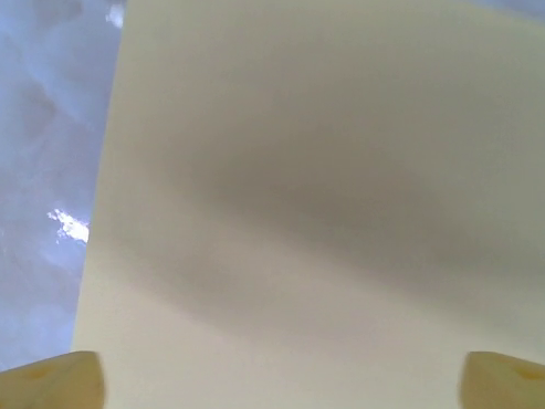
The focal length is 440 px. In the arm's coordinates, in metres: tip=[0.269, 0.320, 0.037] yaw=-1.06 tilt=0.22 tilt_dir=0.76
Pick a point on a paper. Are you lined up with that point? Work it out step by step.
Paper: at (347, 216)
Going straight down, the gripper lands at: (289, 307)
Gap right in the image ~ 0.015 m
Gap up in the image ~ 0.027 m
Image right, in the arm's axes = (cos(yaw), sin(yaw)) = (cos(-1.06), sin(-1.06)) = (0.489, -0.872)
Image up, in the arm's axes = (-sin(yaw), cos(yaw)) = (0.872, 0.489)
Move = gap right * image right + gap up * image up = 0.015 * (0.489, -0.872) + 0.027 * (0.872, 0.489) = (0.031, 0.000) m
Goal = tip + move = (0.269, 0.320) + (0.031, 0.000) = (0.300, 0.320) m
Distance to move = sqrt(0.031**2 + 0.000**2) = 0.031 m
Lined up (within 0.02 m)? 0.031 >= 0.02, so no
